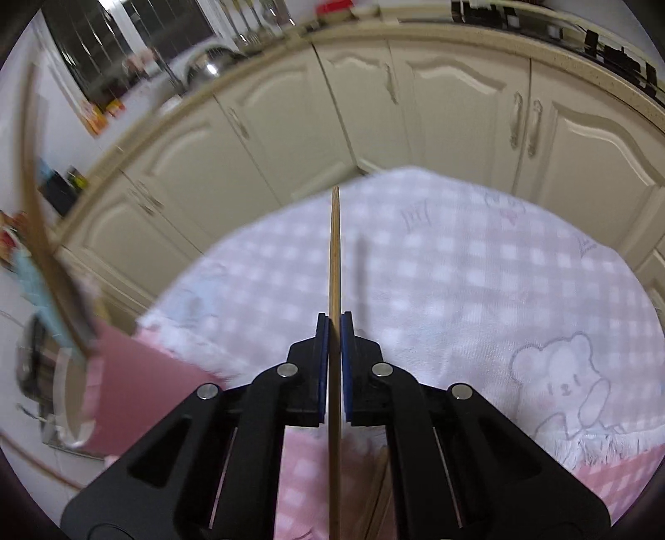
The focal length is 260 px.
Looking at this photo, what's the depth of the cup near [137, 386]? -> approximately 8.2 cm
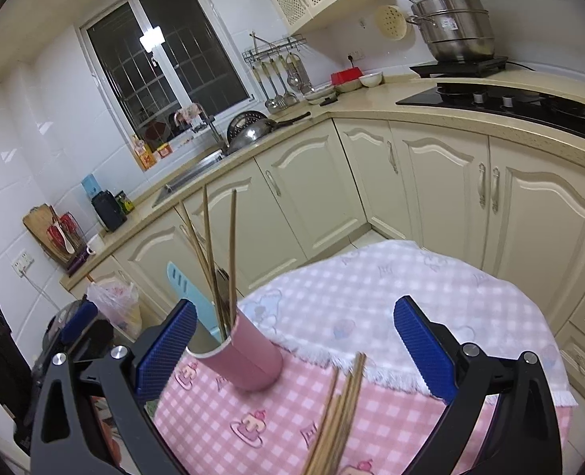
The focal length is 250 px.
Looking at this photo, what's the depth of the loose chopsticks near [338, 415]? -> approximately 21.4 cm
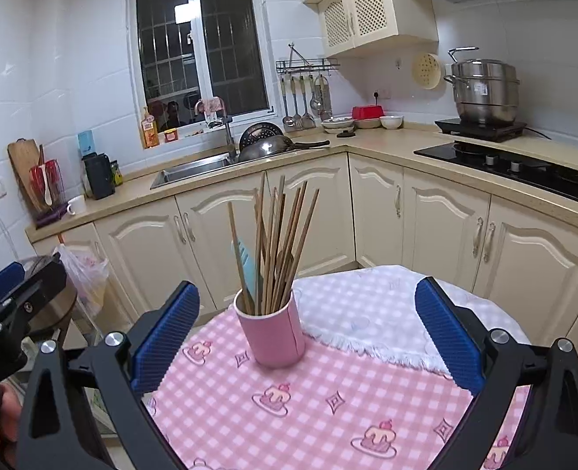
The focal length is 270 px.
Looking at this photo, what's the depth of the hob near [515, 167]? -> approximately 58.1 cm
